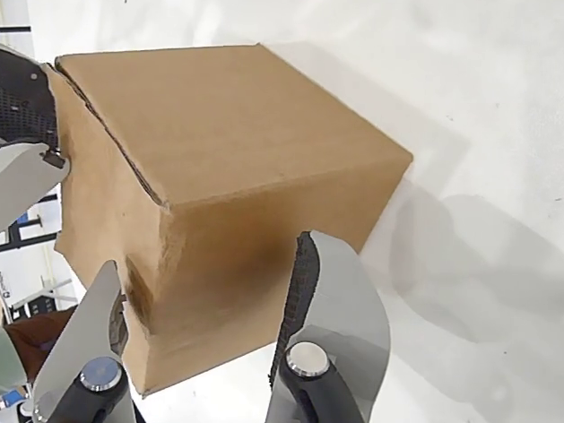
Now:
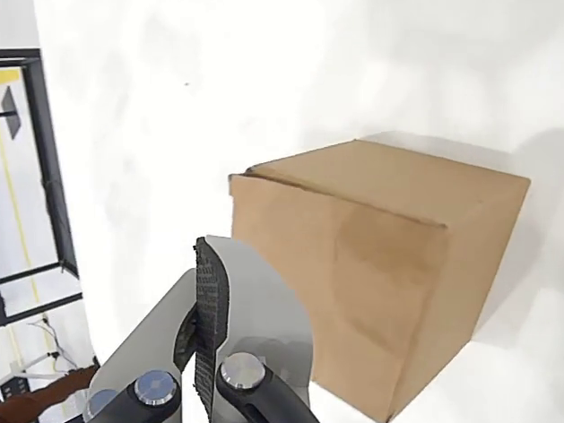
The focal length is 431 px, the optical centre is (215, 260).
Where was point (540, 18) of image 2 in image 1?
out of view
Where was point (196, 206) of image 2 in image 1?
hidden
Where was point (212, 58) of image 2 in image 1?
out of view
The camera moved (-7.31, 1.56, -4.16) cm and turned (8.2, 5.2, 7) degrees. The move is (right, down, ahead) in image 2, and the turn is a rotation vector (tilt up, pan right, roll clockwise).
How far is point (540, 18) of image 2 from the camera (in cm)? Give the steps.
In image 1: out of view, so can't triangulate
Depth ≈ 14.4 cm
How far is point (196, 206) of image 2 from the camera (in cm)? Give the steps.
In image 1: hidden, so can't triangulate
Depth ≈ 35.0 cm
